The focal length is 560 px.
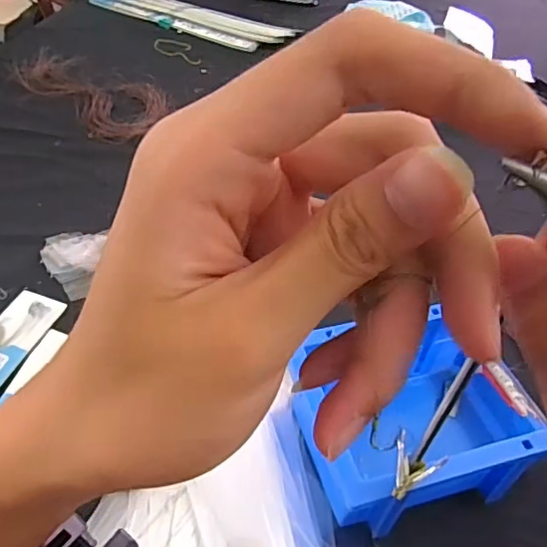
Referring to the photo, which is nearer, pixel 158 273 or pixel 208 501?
pixel 158 273

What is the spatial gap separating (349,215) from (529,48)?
3.819ft

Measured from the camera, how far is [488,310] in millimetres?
127

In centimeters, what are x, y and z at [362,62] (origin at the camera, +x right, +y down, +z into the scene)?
(1.8, -4.2, 11.1)

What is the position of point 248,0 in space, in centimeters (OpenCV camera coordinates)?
(-5.4, -58.3, 115.8)

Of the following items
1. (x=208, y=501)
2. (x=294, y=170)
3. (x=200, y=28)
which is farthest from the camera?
(x=200, y=28)

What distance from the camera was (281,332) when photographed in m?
0.13

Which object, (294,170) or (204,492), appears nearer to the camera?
(294,170)

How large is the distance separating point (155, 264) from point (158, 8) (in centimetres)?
109.6

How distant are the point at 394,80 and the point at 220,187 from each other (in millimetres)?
42

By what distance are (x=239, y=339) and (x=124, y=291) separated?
3.0 cm

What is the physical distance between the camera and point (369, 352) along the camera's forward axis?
0.14 metres

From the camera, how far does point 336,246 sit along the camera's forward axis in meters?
0.12

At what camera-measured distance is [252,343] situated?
0.12 metres

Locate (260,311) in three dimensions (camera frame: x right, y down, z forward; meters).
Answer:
(-0.003, 0.008, 0.122)

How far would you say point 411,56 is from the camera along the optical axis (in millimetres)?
109

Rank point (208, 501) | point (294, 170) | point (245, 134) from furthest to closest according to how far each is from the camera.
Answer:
1. point (208, 501)
2. point (294, 170)
3. point (245, 134)

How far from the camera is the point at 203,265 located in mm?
127

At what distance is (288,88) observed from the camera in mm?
113

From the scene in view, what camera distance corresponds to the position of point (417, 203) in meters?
0.12

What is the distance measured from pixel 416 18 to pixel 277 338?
113.4cm

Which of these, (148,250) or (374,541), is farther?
(374,541)

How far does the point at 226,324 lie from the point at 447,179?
0.178 feet
